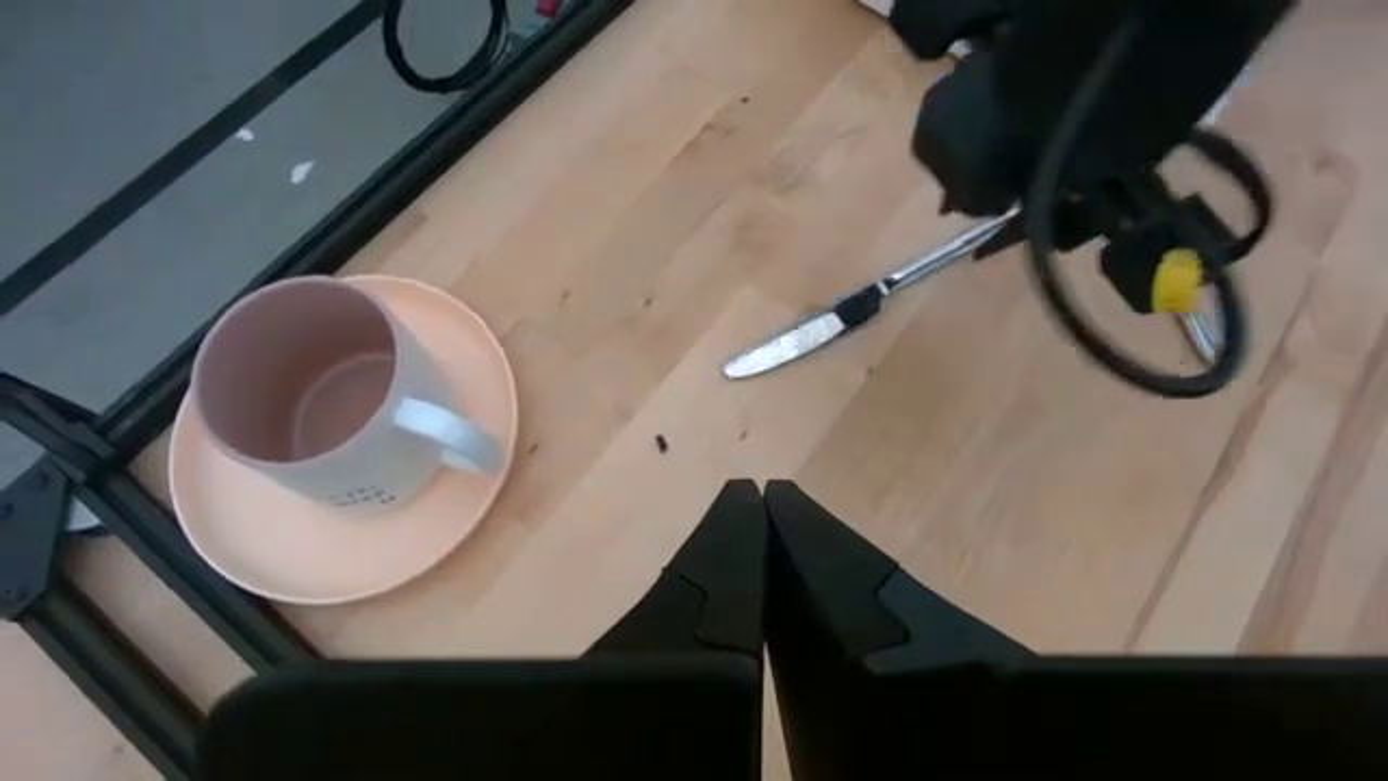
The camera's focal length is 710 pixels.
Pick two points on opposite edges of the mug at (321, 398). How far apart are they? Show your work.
Real span ≈ 12.3 cm
Edge pixels: (243, 300), (402, 500)
Span in the image = √((402 − 243)² + (500 − 300)²) = 256 px
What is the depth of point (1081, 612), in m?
0.37
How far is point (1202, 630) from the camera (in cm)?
36.7
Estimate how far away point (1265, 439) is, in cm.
40.4
